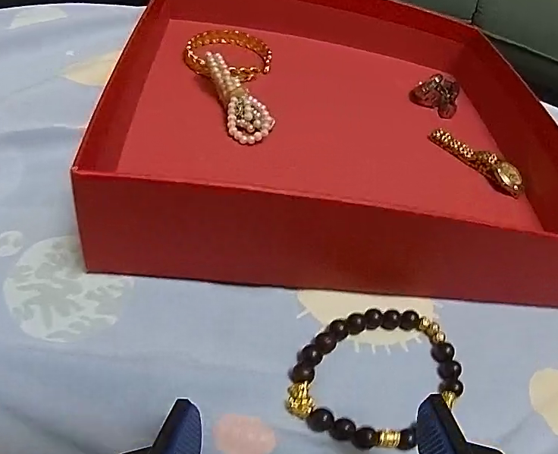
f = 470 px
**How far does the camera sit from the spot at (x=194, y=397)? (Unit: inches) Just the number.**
6

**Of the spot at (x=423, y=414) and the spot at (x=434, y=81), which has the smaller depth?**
spot at (x=423, y=414)

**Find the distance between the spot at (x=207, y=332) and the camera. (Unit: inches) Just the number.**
6

